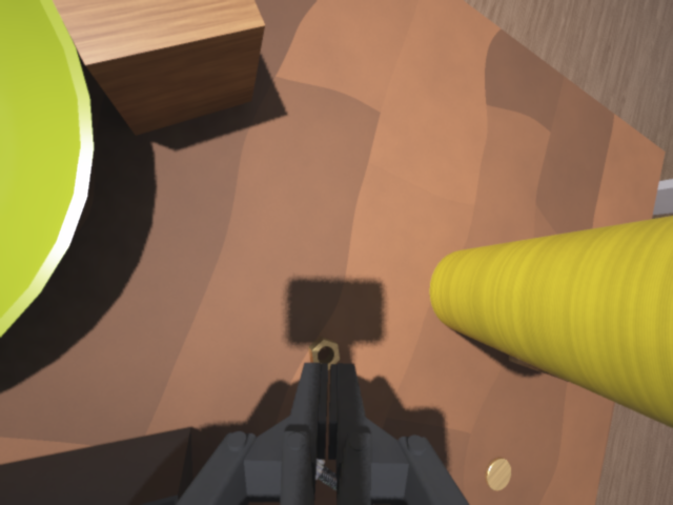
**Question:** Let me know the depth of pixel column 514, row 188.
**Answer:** 0.200 m.

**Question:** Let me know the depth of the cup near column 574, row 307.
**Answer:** 0.098 m.

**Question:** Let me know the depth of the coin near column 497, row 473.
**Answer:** 0.189 m.

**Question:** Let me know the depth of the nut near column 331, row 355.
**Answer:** 0.155 m.

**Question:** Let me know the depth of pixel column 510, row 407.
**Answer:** 0.196 m.

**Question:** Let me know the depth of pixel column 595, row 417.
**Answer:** 0.221 m.

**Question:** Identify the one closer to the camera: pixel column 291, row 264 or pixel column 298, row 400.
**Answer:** Pixel column 298, row 400.

